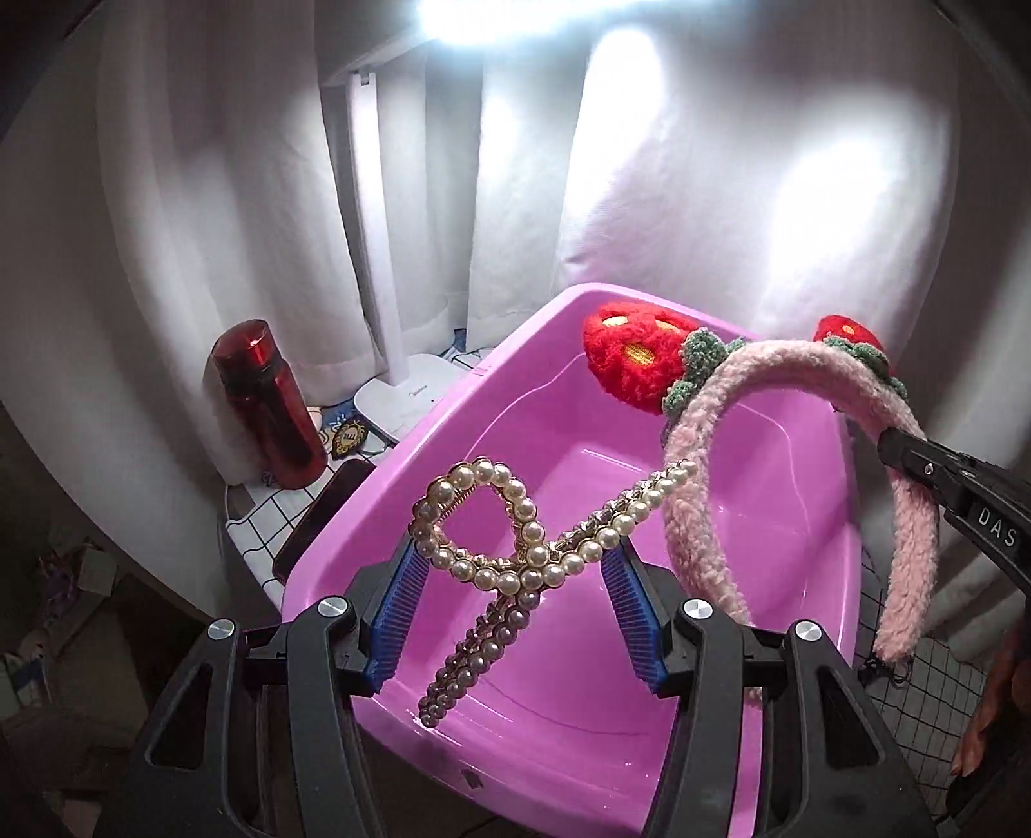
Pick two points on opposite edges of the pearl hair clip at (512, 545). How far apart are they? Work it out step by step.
Real size ≈ 3.9 cm
Endpoints: (444, 476), (553, 588)
Apparent size = √((553 - 444)² + (588 - 476)²) = 156 px
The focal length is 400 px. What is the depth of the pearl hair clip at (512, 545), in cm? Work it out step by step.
Distance = focal length · real size / apparent size = 400 · 3.9 / 156 = 10.0 cm
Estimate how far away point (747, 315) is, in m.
0.333
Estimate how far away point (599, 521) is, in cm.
10.3
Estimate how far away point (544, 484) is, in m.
0.400
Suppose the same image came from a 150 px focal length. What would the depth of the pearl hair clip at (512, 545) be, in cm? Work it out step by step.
Distance = focal length · real size / apparent size = 150 · 3.9 / 156 = 3.8 cm
